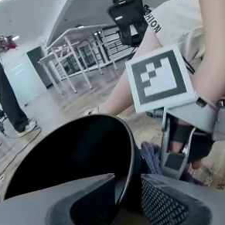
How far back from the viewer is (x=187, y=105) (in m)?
0.100

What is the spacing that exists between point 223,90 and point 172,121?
0.070 metres

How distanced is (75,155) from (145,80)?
0.637ft

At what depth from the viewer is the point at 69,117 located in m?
1.025

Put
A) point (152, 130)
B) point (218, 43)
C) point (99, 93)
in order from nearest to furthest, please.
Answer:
point (218, 43) → point (152, 130) → point (99, 93)

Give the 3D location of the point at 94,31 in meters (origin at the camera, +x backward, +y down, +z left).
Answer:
(-1.620, -1.249, 0.299)

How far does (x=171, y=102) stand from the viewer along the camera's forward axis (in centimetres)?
10.6

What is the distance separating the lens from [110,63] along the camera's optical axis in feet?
9.124

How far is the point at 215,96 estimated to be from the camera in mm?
96

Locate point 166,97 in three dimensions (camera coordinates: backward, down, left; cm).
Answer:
(-10.8, -1.5, -5.4)

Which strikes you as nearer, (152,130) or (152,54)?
(152,54)

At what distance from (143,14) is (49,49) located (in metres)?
1.433

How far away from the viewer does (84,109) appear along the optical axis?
1.050m

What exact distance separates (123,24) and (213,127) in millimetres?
2012

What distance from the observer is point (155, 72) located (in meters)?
0.115

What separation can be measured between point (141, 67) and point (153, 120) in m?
0.440

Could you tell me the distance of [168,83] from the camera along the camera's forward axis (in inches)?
4.24

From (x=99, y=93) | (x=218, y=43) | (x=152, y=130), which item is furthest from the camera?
(x=99, y=93)

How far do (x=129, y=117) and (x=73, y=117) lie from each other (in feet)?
1.805

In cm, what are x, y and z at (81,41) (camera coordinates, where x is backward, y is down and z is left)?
(-194.7, -128.5, 58.2)

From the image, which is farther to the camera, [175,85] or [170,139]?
[170,139]

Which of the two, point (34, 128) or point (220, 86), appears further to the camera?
point (34, 128)

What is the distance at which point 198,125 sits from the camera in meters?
0.093
